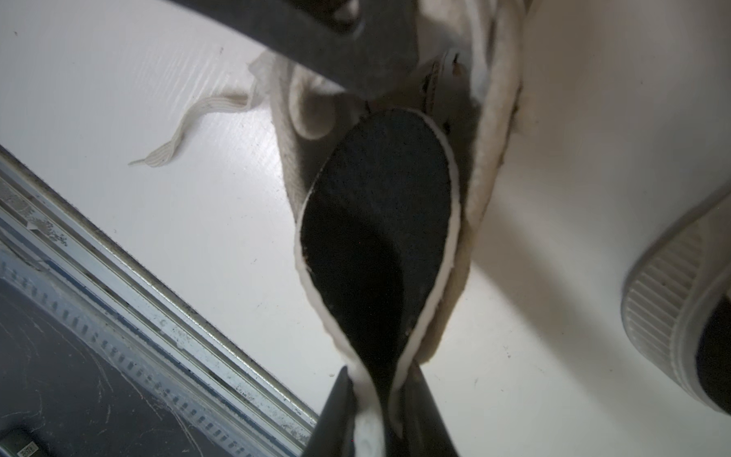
pixel 244,139 → pixel 137,183 length (centimeters) = 10
camera proximity pixel 244,139 vs pixel 137,183 = pixel 244,139
farther item, pixel 451,345 vs pixel 279,342 = pixel 279,342
pixel 207,98 distance to camera (centimeters) = 17
pixel 91,361-pixel 494,360 closer to camera = pixel 494,360
true distance pixel 91,361 to pixel 494,360 (centimeters) = 40
